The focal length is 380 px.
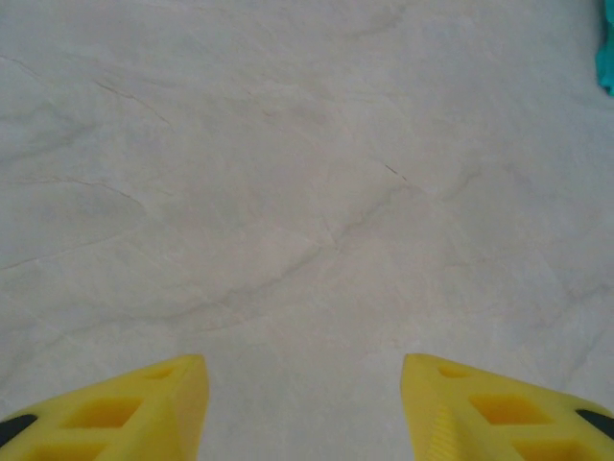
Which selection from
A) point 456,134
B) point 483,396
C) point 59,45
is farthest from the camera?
point 456,134

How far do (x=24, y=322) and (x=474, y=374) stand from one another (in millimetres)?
213

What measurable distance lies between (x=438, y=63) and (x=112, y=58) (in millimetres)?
229

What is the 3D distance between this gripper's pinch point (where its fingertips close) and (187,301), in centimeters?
13.4

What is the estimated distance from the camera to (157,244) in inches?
8.42

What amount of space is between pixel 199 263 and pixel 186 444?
0.472 ft

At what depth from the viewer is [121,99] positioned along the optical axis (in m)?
0.23

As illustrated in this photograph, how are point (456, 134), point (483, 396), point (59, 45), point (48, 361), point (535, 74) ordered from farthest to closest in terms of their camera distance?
1. point (535, 74)
2. point (456, 134)
3. point (59, 45)
4. point (48, 361)
5. point (483, 396)

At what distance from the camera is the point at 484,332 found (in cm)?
24.2

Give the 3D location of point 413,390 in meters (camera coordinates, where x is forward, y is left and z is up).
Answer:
(0.085, -0.025, -0.036)

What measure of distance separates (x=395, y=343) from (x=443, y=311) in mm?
39

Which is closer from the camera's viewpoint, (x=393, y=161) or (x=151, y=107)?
(x=151, y=107)

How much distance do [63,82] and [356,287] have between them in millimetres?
216

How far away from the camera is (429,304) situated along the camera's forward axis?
0.783 ft

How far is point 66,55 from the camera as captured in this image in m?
0.23

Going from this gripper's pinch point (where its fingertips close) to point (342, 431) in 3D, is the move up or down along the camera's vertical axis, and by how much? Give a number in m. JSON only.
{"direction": "down", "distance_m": 0.077}

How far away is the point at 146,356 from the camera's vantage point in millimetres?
200

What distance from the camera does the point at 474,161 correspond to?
0.887 feet

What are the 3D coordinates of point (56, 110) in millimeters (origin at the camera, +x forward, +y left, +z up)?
(219, 144, 71)

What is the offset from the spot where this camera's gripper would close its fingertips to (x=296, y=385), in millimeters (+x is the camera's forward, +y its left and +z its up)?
(119, 3, -51)

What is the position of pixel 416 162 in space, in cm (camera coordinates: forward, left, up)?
(26.0, -8.0, 4.8)

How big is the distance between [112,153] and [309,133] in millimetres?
121

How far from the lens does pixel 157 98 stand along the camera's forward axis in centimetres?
23.3

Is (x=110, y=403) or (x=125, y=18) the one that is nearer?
(x=110, y=403)

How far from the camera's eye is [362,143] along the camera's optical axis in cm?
25.5

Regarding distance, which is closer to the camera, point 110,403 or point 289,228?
point 110,403

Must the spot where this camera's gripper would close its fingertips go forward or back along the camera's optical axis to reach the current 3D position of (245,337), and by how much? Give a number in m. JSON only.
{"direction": "forward", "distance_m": 0.119}
